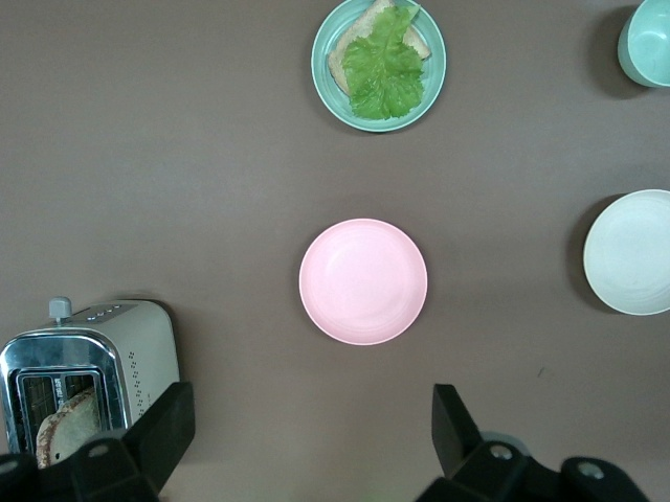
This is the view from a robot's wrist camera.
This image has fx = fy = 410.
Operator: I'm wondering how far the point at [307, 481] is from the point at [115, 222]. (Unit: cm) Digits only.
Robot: 53.8
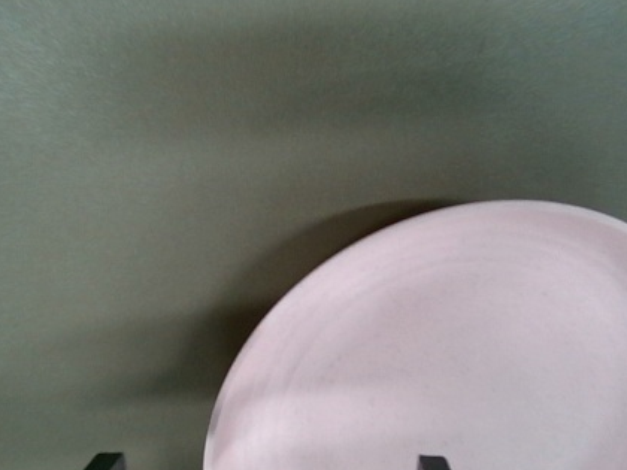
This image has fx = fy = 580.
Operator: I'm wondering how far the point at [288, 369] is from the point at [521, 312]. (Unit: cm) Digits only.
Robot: 8.9
